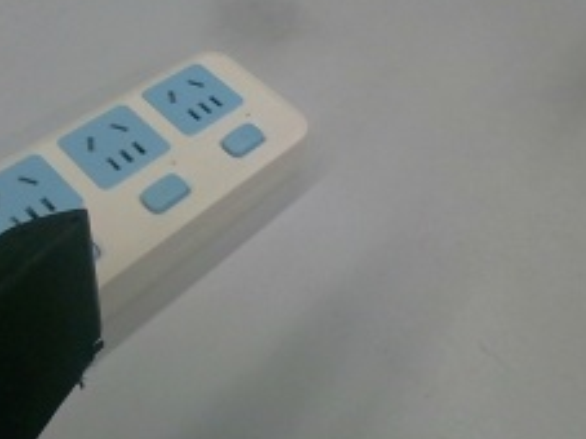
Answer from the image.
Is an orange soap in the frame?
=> no
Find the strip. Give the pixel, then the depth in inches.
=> (x=104, y=163), 9.0 in
